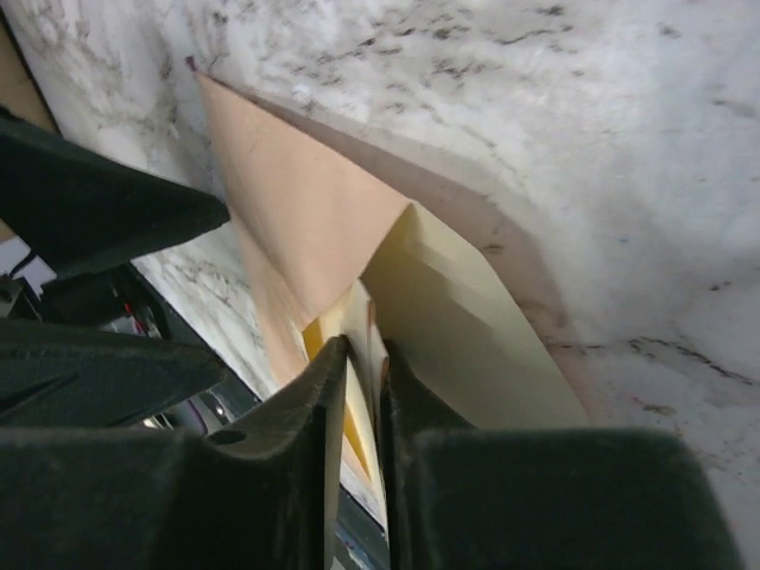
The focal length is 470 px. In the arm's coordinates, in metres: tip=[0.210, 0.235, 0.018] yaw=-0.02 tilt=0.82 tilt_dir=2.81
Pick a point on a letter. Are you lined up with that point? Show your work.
Letter: pixel (463, 321)
Where the gripper would land if lowered vertically: (380, 338)
Offset right in the image ~ 0.034 m
Offset up in the image ~ 0.031 m
Image right, in the arm's axes = (cos(yaw), sin(yaw)) = (cos(-0.02), sin(-0.02)) = (1.000, -0.020)
Image up, in the arm's axes = (-sin(yaw), cos(yaw)) = (0.020, 1.000)
Move = offset right * image right + offset up * image up = 0.034 * (1.000, -0.020) + 0.031 * (0.020, 1.000) = (0.035, 0.030) m
Target = tip + move = (0.210, 0.235) + (0.035, 0.030) = (0.245, 0.265) m
Length of the move = sqrt(0.035**2 + 0.030**2) = 0.046 m
Lined up (within 0.02 m)? 0.046 >= 0.02, so no
